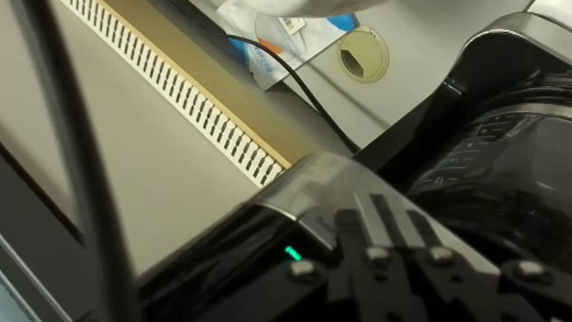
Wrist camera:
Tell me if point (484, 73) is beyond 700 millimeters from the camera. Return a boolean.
false
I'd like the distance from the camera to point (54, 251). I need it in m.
Estimated at 0.514 meters.
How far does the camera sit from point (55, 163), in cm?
The depth is 58.5 centimeters.
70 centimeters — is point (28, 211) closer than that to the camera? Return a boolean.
true
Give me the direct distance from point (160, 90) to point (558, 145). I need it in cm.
I get 51.1 centimeters.
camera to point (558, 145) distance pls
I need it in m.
Point (558, 145) sits about 0.288 meters away.
